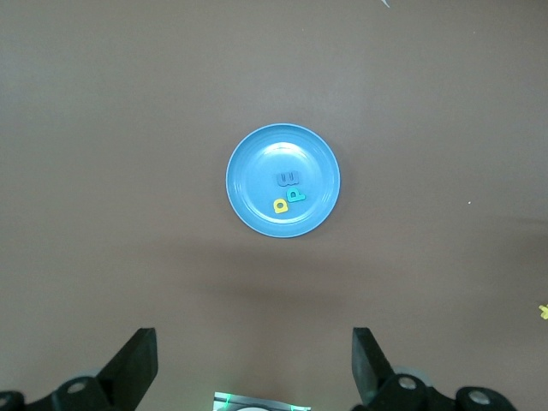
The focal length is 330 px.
Quick check: width of the blue plate (millimetres)?
approx. 196 millimetres
Where along the depth axis is the blue plate, counting from the camera (millimetres)?
approx. 593 millimetres
